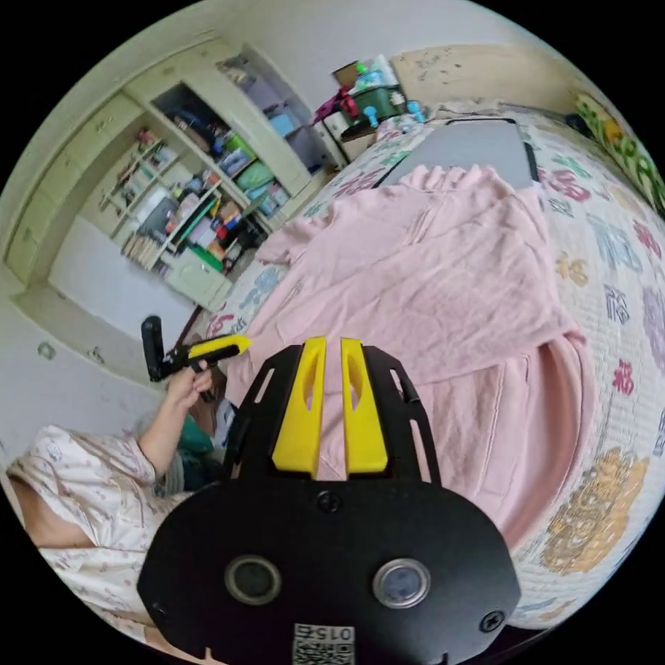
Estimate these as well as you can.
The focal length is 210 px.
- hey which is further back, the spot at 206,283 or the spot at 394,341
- The spot at 206,283.
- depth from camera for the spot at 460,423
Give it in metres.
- 0.197 m.
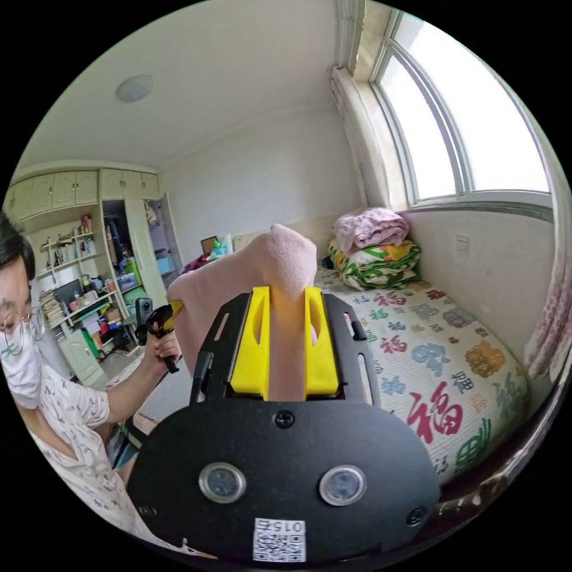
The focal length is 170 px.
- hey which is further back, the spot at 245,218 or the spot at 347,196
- The spot at 245,218.
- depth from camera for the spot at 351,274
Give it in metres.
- 1.365 m.
